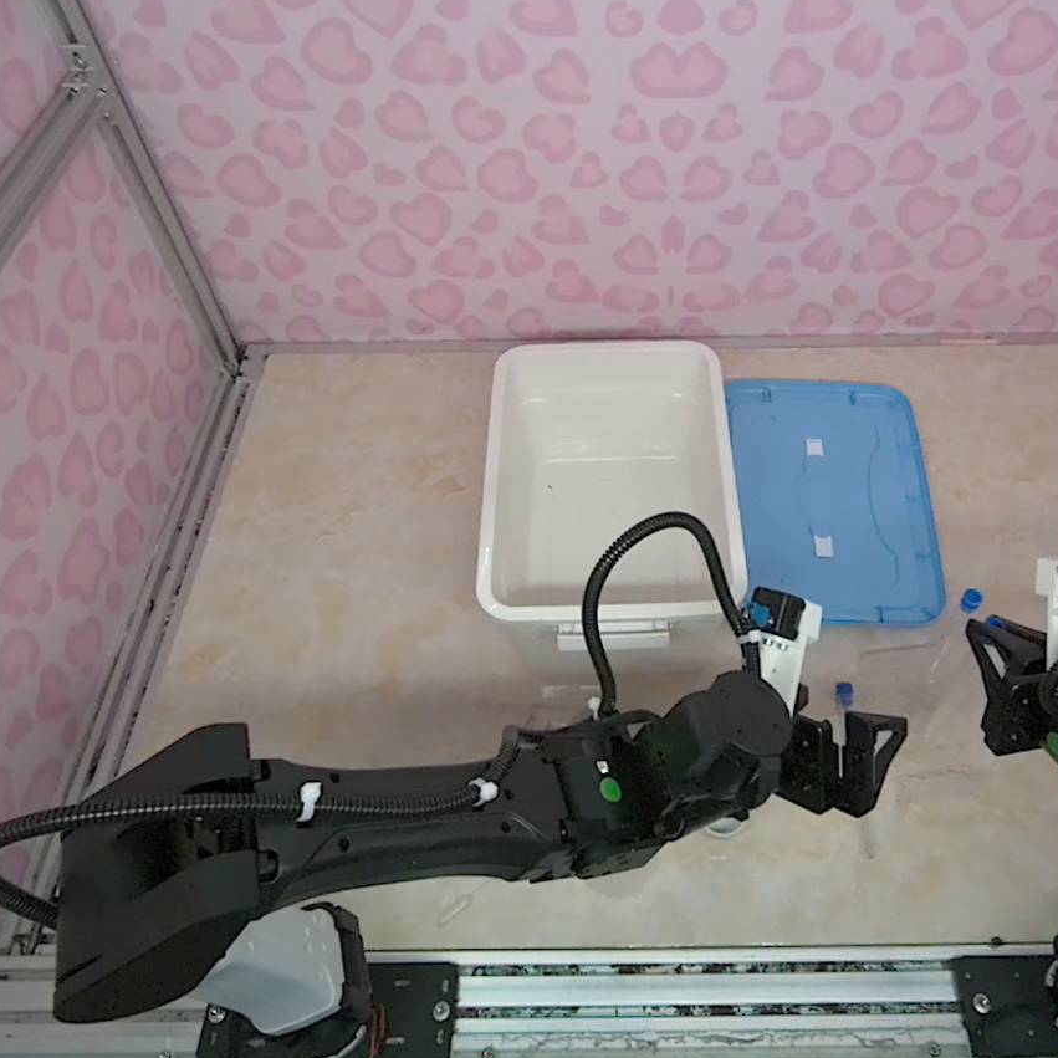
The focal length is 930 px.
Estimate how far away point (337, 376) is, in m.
1.21
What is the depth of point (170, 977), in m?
0.44
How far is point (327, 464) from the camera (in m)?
1.12
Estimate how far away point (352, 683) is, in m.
0.94
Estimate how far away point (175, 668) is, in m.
0.95
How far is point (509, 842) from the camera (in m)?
0.52
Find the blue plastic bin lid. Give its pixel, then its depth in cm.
(834, 511), 106.3 cm
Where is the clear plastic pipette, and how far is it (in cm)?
(444, 919), 80.3 cm
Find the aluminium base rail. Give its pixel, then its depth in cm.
(801, 1035), 73.8 cm
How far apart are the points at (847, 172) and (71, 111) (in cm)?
81.0
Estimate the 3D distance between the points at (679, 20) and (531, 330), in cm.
45.8
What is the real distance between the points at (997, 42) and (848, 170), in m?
0.20
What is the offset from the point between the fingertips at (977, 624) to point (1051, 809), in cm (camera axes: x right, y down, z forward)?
11.2, 19.6, 11.8
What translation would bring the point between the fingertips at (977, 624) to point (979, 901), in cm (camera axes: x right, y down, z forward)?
2.7, 25.5, 6.9
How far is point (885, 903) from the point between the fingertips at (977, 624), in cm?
27.1
